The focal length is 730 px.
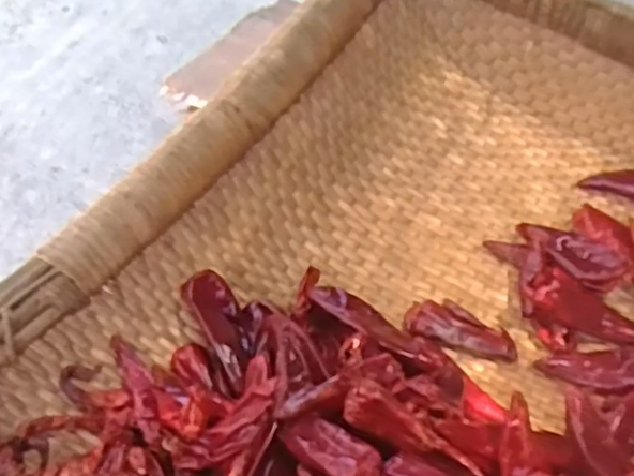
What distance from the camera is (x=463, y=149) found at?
605mm

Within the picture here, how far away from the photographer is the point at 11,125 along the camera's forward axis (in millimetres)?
1330

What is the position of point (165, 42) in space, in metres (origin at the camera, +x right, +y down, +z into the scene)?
(-0.331, -0.427, 1.595)

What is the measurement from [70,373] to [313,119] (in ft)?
0.835

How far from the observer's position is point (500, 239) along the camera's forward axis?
560mm

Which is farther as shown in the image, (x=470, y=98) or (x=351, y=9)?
(x=470, y=98)

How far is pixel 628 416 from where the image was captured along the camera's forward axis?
1.445 ft

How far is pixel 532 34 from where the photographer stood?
58.6 centimetres

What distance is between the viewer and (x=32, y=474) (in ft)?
1.272

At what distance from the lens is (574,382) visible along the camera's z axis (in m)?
0.475

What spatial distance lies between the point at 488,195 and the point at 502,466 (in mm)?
251

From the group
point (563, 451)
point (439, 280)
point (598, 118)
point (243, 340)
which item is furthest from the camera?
point (598, 118)

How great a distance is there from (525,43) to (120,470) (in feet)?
1.439

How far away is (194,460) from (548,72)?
0.414 metres

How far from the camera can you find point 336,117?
1.855 feet

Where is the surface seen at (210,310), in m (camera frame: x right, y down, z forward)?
(-0.066, 0.045, 0.451)

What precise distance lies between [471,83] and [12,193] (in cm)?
86.3

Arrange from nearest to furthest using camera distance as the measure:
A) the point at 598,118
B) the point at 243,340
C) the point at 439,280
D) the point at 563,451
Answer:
the point at 563,451
the point at 243,340
the point at 439,280
the point at 598,118

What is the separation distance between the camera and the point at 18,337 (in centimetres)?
41.3

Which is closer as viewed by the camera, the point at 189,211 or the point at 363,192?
the point at 189,211

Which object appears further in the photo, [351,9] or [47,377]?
[351,9]

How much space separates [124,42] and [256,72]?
3.739ft

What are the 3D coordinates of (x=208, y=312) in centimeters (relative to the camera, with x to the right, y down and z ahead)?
(-6.7, 4.6, 44.9)
